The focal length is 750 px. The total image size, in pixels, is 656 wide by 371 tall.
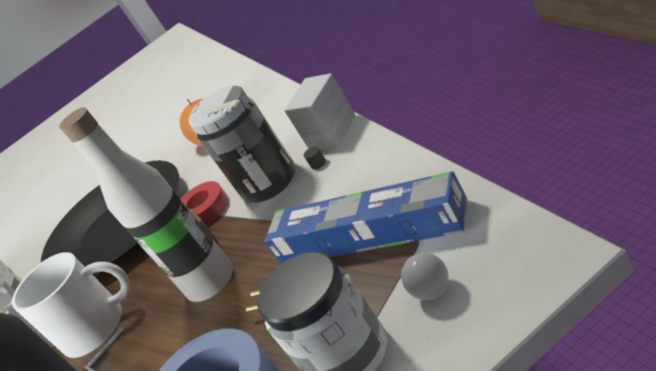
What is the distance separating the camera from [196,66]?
4.303ft

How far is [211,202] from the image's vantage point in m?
0.893

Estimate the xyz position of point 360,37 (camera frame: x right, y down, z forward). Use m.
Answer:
(0.123, -0.566, 2.871)

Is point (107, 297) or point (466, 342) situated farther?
point (107, 297)

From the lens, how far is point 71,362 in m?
0.821

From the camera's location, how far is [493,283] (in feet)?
2.032

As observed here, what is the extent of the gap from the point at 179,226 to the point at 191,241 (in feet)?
0.074

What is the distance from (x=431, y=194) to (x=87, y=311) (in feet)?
1.288

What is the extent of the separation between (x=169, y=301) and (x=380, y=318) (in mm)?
275

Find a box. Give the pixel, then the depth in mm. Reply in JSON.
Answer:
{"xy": [371, 219], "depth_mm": 693}

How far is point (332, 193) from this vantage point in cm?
82.5

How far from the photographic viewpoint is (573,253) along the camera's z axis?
60.2 centimetres

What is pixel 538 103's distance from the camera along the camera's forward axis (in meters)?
2.036

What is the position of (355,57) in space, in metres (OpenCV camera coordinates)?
(0.101, -0.471, 2.764)

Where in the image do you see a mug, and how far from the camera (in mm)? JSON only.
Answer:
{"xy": [73, 304], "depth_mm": 791}

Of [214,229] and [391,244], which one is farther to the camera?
[214,229]

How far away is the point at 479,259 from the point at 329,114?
305mm

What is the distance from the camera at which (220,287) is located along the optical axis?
78.8cm

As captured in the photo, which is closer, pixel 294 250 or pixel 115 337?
pixel 294 250
